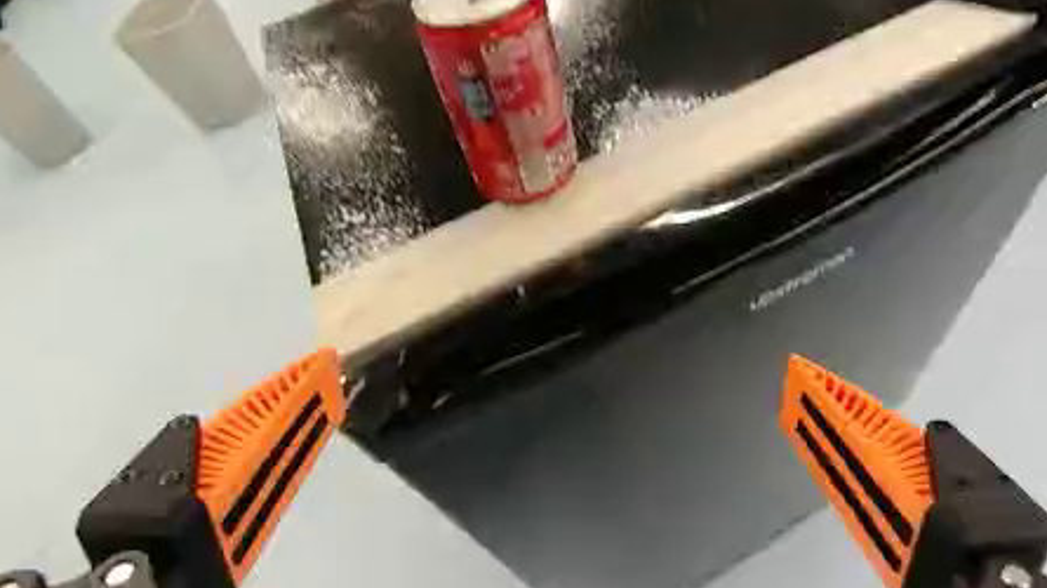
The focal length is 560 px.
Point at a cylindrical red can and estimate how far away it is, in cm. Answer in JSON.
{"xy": [483, 10], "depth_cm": 22.9}
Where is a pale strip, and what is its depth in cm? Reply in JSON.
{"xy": [488, 250], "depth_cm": 28.4}
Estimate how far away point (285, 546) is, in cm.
97.6
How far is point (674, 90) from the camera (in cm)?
34.0
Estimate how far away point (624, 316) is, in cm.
27.6
